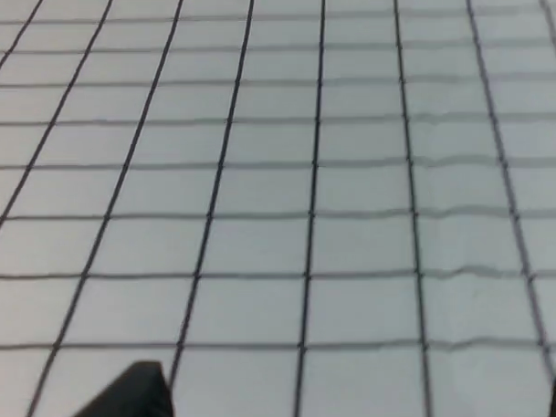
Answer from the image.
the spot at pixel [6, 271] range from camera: 34.4 cm.
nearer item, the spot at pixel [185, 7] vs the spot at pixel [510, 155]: The spot at pixel [510, 155].
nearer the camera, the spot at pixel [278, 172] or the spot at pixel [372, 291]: The spot at pixel [372, 291].
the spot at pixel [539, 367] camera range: 29.5 cm.
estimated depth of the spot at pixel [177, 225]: 36.3 cm.
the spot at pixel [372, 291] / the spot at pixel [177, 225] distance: 9.2 cm.
